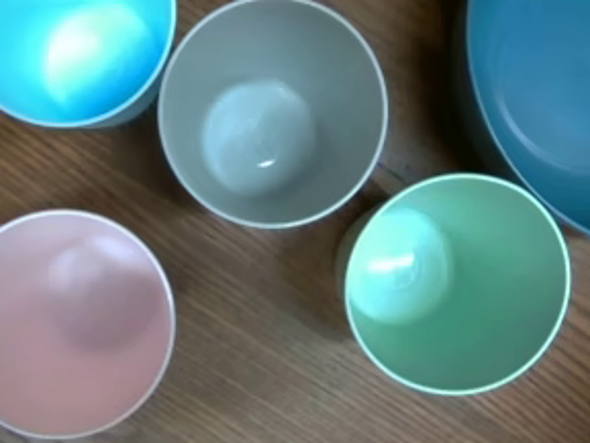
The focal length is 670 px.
Distance of the spot at (356, 397) from the lens? (Unit: centimetres) Digits only.
=> 31.1
Give an estimate of the distance between the spot at (429, 366) and the spot at (572, 170). (Unit: centimetres) Digits only.
=> 12.9
is the camera less than 18 cm away from the spot at (552, 433)
=> No.
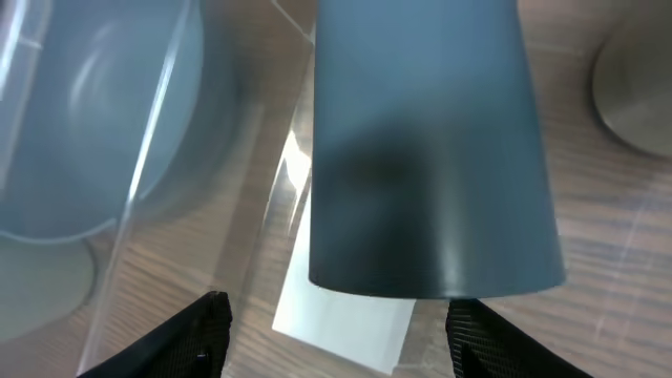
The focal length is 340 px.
Distance of the spot at (258, 350) from the lens? (Unit: centimetres) Digits only.
=> 19.9
Give an estimate of the distance between the spot at (631, 97) and the spot at (51, 79). (Unit: centimetres) Digits only.
=> 32.8
is the camera less than 30 cm away from the spot at (618, 21)
=> Yes.
